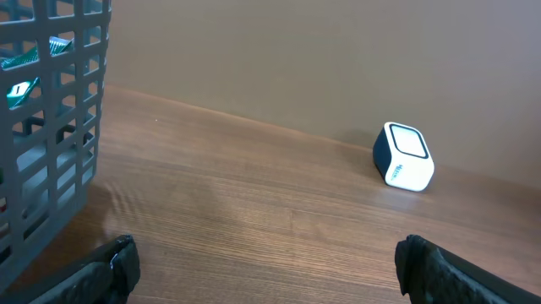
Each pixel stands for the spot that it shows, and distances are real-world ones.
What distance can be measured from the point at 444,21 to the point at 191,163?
534 millimetres

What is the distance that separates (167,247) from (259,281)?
103mm

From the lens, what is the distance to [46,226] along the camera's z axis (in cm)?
22.4

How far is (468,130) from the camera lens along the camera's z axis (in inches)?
25.09

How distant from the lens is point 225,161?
455mm

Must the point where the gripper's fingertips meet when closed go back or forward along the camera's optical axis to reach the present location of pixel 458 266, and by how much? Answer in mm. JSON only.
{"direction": "back", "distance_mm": 25}

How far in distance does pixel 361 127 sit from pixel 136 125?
473 millimetres

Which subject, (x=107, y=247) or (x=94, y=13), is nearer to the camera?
(x=107, y=247)

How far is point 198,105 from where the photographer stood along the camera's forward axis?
2.023 ft

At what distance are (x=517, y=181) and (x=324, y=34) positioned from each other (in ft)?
2.123

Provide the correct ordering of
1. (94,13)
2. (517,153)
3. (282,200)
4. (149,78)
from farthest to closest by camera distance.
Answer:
(517,153)
(149,78)
(282,200)
(94,13)

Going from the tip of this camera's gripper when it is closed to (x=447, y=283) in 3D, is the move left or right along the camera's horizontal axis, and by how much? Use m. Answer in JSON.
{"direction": "right", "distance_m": 0.048}

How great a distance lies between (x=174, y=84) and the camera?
596 millimetres

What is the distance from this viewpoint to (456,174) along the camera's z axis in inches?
26.02

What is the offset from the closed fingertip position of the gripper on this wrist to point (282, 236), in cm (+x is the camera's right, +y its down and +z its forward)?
(1.5, 7.2, 24.9)

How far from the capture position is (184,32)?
54.0 cm

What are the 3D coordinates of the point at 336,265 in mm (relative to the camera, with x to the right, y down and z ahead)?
(77, 136, 328)

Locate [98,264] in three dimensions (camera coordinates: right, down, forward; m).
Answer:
(-0.048, 0.031, 0.075)

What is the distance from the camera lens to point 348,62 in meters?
0.564

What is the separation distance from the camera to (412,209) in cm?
48.0

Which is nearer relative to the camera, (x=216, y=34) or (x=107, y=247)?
(x=107, y=247)

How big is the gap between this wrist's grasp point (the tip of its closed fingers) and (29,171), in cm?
18.0

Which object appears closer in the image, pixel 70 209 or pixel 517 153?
pixel 70 209

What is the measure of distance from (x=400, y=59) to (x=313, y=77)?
0.588 ft

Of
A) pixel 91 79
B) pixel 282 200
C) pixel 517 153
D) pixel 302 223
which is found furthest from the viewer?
pixel 517 153

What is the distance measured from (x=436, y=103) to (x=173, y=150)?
559 millimetres

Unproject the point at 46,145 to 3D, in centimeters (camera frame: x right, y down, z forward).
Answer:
(-15.9, -0.5, 19.2)
